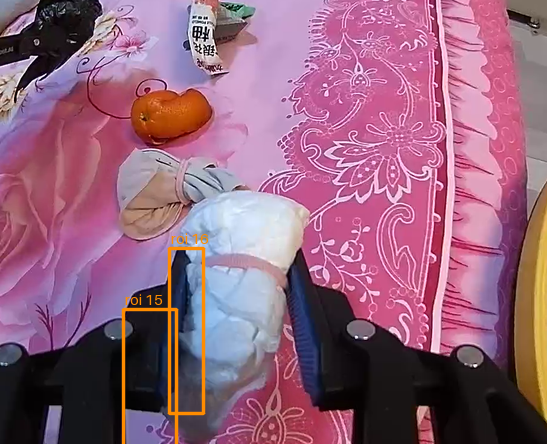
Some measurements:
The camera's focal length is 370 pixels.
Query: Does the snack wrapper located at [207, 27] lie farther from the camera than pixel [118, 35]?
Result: no
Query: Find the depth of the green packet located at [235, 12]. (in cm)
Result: 33.5
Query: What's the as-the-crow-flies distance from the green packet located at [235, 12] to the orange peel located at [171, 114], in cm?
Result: 15.4
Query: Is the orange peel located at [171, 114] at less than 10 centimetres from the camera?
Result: no
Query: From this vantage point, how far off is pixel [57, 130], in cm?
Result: 31.5
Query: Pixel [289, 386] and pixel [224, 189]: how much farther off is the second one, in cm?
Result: 5.1
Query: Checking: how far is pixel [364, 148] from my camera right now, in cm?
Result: 24.8
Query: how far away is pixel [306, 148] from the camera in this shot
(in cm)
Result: 25.4
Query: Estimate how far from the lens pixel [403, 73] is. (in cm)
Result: 27.4
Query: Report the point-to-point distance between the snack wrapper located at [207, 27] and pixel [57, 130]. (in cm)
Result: 18.1
